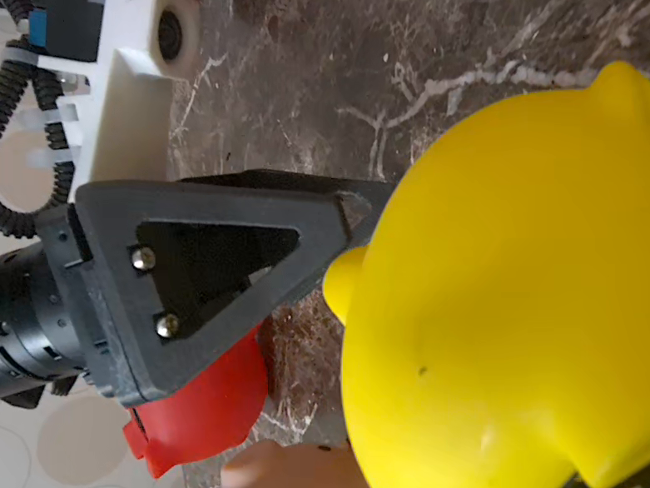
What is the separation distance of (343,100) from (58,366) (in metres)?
0.179

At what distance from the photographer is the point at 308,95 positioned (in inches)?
13.92

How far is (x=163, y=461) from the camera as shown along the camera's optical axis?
16.39 inches

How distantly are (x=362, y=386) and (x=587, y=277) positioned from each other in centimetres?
5.7

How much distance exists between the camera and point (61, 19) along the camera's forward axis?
0.239 m

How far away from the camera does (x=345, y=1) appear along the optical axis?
0.303 metres

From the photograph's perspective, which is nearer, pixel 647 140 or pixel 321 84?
pixel 647 140

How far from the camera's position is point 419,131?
0.259 m

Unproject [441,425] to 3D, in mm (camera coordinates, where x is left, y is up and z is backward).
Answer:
(-23, -33, -106)

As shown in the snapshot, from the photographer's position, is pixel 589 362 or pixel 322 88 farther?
pixel 322 88

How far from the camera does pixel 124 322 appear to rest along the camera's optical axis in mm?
194

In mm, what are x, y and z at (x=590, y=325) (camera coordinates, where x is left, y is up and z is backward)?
(-45, -13, -88)

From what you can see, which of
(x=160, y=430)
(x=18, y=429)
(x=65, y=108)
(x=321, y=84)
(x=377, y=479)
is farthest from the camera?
(x=18, y=429)

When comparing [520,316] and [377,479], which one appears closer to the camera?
[520,316]

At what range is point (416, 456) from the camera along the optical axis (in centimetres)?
11.2

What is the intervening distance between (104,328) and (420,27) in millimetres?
170

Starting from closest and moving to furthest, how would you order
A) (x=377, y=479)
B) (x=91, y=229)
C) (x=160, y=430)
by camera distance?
(x=377, y=479)
(x=91, y=229)
(x=160, y=430)

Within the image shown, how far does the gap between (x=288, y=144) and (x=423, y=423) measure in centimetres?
29.4

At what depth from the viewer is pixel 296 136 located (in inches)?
14.74

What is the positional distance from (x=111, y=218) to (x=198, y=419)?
0.256 meters

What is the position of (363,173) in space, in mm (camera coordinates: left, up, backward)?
(-23, 36, -307)

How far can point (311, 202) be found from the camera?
7.36 inches

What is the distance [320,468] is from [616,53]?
0.739ft
